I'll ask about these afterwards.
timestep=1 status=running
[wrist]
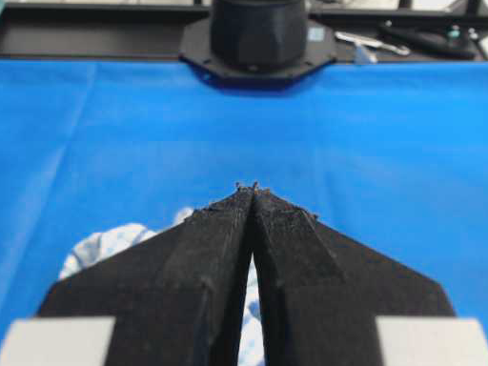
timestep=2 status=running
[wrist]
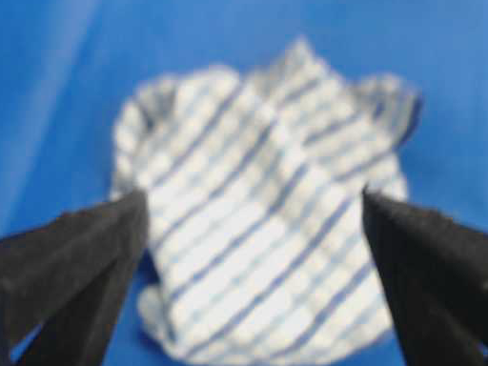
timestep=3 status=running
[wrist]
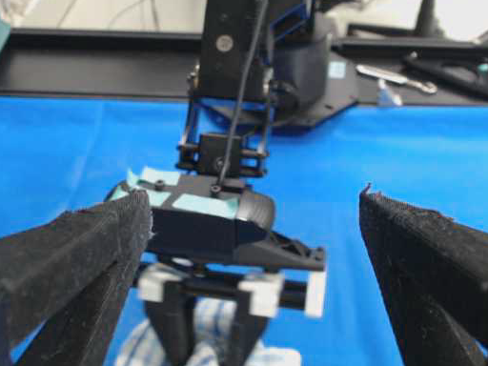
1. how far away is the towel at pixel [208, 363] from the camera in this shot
~15 inches
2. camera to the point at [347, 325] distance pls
~19 inches
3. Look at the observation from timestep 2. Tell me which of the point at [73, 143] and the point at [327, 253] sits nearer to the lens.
the point at [327, 253]
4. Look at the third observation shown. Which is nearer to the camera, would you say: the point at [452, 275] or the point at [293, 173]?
the point at [452, 275]
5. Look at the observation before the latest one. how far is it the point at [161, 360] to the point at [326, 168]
~5 inches
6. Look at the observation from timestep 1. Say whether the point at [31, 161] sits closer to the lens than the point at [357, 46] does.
yep
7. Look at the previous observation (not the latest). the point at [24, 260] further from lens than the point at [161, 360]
nope
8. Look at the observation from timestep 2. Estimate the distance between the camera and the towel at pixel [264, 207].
~12 inches
